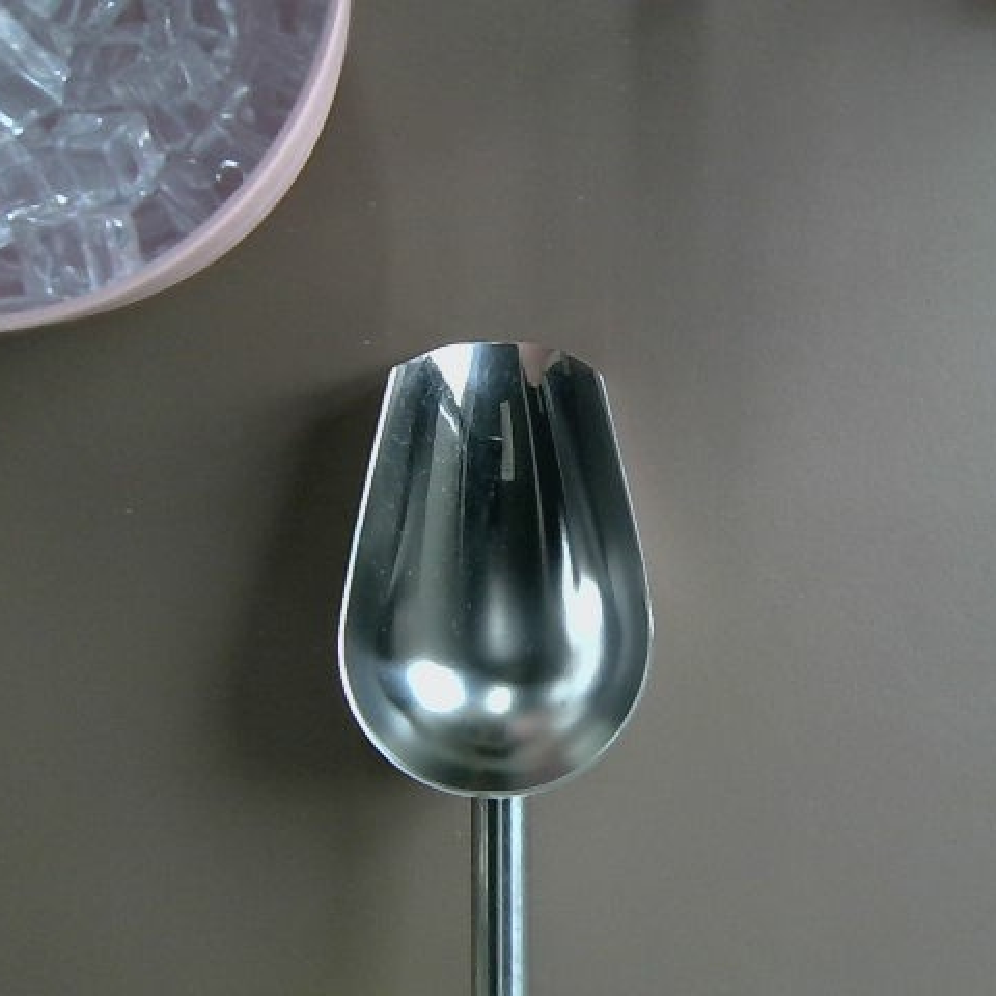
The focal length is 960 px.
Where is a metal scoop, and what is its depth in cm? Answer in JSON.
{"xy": [494, 613], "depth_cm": 31.8}
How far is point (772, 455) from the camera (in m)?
0.349
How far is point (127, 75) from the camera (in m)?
0.275
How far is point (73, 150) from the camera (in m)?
0.265
